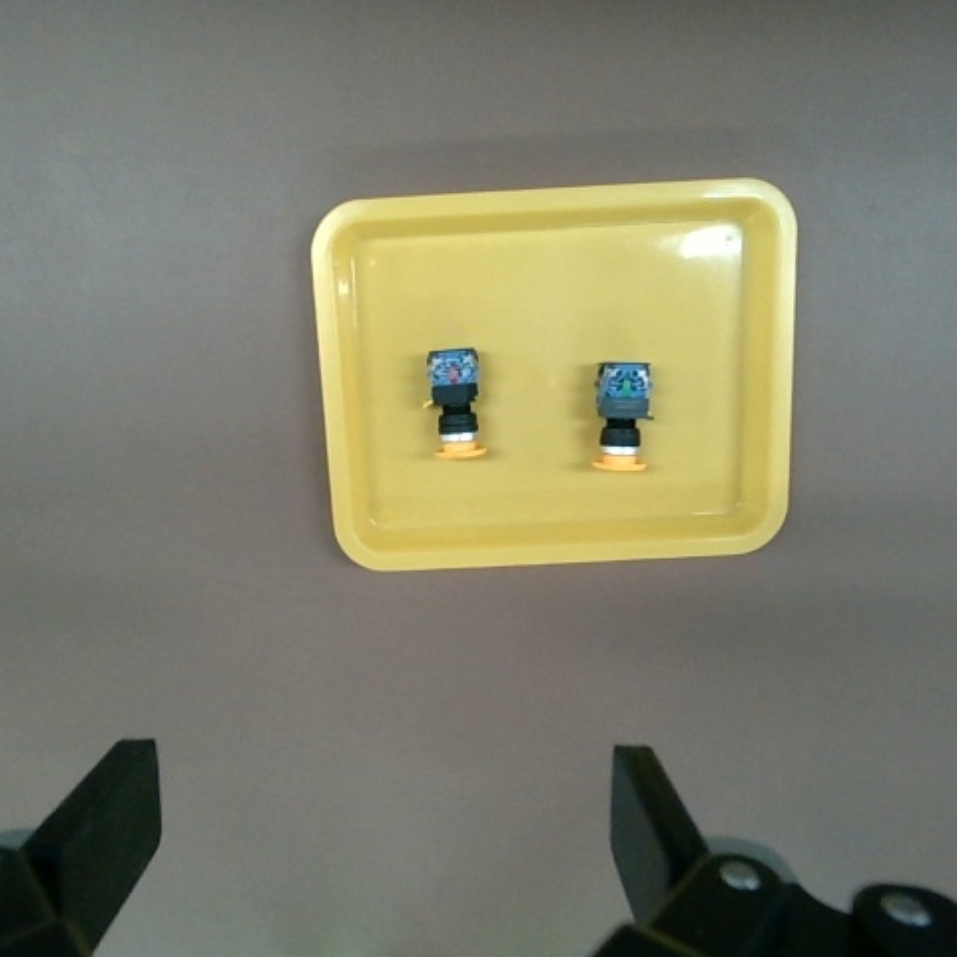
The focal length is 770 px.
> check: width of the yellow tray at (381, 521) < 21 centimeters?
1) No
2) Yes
1)
